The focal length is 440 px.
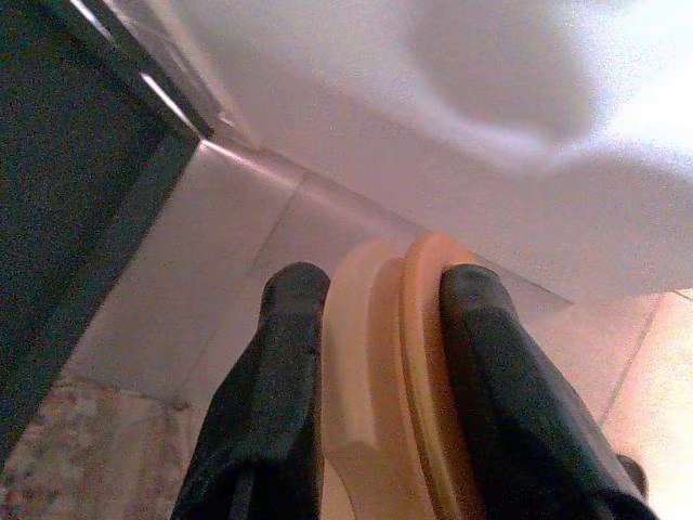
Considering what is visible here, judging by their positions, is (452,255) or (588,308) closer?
(452,255)

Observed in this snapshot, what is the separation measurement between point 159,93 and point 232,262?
0.862 ft

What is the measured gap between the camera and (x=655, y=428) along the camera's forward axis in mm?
605

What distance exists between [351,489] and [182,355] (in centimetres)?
66.0

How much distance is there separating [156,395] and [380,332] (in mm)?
666

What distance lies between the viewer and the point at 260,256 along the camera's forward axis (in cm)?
69.9

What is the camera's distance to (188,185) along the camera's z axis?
716mm

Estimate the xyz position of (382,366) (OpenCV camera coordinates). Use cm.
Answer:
(0.5, 1.7, 7.2)

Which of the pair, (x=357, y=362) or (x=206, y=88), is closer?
(x=357, y=362)

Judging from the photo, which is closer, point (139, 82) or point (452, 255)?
point (452, 255)

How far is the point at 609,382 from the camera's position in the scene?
61.8 centimetres

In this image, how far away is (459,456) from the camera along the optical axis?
65mm

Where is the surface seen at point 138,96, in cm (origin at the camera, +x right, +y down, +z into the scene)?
(-28.8, -22.1, 59.8)

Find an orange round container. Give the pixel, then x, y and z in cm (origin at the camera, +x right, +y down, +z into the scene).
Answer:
(383, 368), at (0.5, 1.8, 7.2)

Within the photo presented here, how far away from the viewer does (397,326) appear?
0.08 metres

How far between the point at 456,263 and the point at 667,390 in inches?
26.97

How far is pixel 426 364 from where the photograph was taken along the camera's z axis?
0.07m

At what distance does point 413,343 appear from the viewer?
0.237 feet
